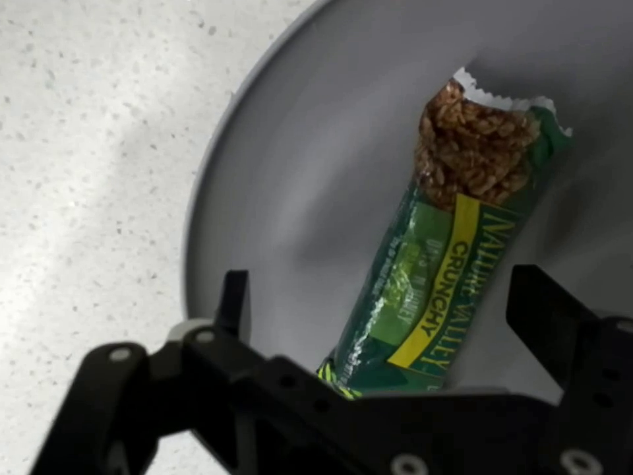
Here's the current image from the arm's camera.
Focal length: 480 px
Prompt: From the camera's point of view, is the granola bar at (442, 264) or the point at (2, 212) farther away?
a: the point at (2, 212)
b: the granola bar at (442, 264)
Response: a: the point at (2, 212)

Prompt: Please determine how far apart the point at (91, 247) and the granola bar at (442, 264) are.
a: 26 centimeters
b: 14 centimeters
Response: b: 14 centimeters

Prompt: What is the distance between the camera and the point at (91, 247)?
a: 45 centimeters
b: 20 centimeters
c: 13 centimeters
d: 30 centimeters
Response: b: 20 centimeters

